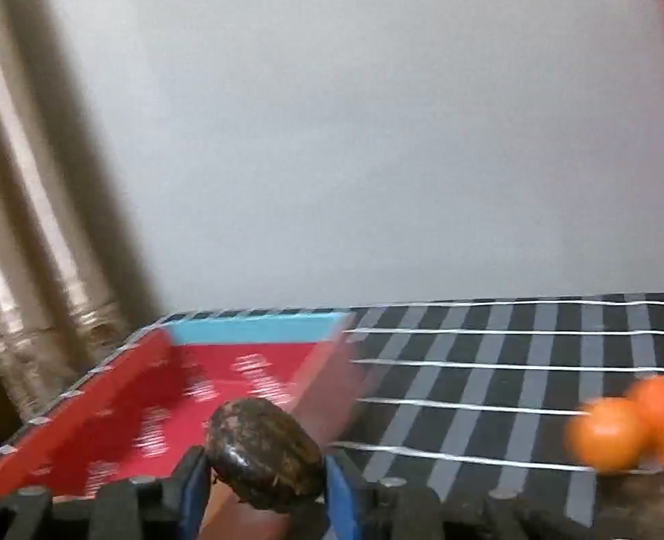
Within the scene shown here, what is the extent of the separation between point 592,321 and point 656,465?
17.1 cm

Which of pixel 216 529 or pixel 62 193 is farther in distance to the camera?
pixel 62 193

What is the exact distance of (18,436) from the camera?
0.395 meters

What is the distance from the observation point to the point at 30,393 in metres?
0.617

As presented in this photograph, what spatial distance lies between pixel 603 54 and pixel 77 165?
0.653 meters

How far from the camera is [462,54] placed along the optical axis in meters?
0.398

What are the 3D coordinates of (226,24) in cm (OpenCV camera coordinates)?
(-10.0, -25.8, 47.4)

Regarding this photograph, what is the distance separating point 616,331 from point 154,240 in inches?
21.58

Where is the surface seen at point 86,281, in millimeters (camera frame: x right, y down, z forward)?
(-327, 9, 623)

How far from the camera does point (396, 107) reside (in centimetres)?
44.3

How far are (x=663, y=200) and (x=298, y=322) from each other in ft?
1.068

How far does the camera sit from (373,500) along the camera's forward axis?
0.311 ft

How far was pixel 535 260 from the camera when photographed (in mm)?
437

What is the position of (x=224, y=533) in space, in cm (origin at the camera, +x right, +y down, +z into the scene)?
(-4.6, 11.6, 19.9)

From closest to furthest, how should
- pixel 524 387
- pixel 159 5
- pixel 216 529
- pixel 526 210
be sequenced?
pixel 216 529
pixel 524 387
pixel 526 210
pixel 159 5

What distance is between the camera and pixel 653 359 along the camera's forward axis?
0.291m

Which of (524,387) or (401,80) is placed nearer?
(524,387)

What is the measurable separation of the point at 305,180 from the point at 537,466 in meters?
0.361

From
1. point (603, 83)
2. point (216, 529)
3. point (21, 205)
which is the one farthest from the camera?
point (21, 205)

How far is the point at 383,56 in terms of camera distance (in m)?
0.427

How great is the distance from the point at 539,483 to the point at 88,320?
0.597 m

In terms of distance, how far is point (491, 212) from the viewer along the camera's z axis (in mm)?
442

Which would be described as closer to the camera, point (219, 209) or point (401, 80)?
point (401, 80)
